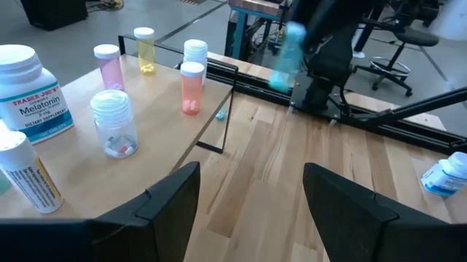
If we want the yellow bottle at (144, 49) and the large white labelled bottle at (28, 95) less likely to touch, which way should the large white labelled bottle at (28, 95) be nudged sideways in the picture, right or left?
A) left B) right
A) left
If the camera image were flipped horizontally, on which side of the pink bottle at (108, 67) would the large white labelled bottle at (28, 95) appear, right or left?
A) left B) right
B) right
To increase the gap between the white cap at (112, 105) and the coral bottle at (191, 87) by moving only the white cap at (112, 105), do I sweep it left or right in the image?
A) left B) right
A) left
If my eyes are on the coral bottle at (191, 87) and I'm where the camera is, should I glance left or right to spot the pink bottle at (108, 67)?
A) left B) right
A) left
If the two were slid sideways, each keeping its distance from the camera, until they overlapped in the picture, which of the yellow bottle at (144, 49) or the large white labelled bottle at (28, 95) would be partly hidden?
A) the yellow bottle B) the large white labelled bottle
A) the yellow bottle
